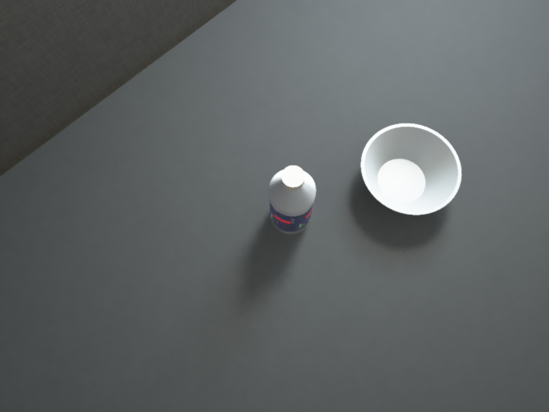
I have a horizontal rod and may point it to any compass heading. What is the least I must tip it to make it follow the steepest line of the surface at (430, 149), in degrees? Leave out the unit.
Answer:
59
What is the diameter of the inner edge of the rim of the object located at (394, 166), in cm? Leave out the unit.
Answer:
14.6
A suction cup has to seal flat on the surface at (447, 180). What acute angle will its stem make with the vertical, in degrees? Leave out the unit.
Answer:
59
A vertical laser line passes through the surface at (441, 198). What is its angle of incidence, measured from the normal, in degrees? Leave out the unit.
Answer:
58
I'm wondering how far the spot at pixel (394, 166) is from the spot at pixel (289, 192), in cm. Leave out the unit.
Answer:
25.2
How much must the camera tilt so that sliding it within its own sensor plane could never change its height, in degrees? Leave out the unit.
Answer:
19
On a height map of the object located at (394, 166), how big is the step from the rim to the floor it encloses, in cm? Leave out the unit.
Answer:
5.4
